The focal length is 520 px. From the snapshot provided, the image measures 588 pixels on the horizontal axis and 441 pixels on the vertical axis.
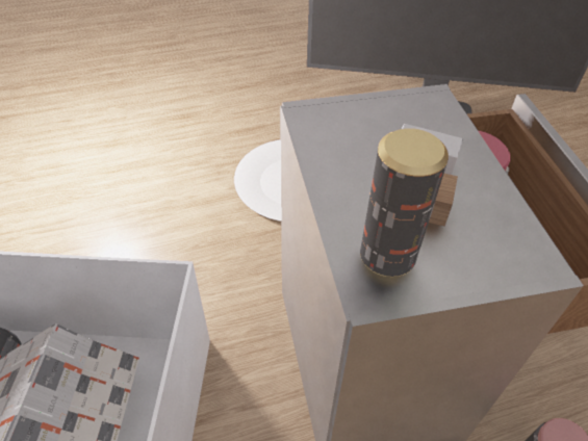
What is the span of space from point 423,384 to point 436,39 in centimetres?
81.8

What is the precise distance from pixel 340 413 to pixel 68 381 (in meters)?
0.356

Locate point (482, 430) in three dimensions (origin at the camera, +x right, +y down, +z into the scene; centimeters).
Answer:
(28.8, 32.0, 78.9)

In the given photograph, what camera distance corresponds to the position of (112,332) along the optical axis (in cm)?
87.6

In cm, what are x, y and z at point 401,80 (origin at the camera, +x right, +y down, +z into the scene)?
(28.8, -37.6, 141.3)

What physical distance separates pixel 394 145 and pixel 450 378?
0.309 metres

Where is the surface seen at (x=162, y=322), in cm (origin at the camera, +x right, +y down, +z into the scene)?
(-21.2, 16.6, 84.3)

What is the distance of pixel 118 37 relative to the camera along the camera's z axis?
1.538 m

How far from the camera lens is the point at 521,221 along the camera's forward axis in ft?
1.725

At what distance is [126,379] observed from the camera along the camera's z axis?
77.1 centimetres

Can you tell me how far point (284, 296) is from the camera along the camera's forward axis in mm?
919

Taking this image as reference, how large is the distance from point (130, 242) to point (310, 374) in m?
0.488

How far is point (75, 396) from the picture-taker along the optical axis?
2.335 ft

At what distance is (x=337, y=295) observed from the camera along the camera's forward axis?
1.536ft

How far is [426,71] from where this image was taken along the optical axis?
1193mm

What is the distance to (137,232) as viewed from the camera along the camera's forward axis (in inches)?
41.10
